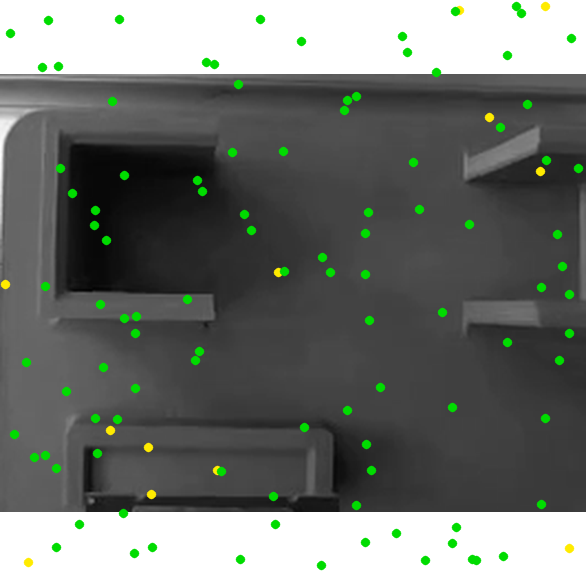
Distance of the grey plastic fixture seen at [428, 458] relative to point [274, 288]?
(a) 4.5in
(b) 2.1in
b
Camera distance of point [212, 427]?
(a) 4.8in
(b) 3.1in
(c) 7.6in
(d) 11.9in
c
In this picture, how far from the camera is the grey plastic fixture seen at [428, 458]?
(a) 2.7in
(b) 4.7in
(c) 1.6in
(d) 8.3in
d
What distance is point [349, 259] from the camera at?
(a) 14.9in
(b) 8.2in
b
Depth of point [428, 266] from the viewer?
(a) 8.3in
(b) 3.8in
a
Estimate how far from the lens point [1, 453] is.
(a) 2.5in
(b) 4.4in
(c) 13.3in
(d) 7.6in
d
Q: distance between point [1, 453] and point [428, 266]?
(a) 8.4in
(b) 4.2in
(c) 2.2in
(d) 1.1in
b
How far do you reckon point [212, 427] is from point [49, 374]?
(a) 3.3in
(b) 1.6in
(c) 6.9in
b
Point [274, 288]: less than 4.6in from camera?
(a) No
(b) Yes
a
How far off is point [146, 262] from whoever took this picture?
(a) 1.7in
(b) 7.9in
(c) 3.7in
b
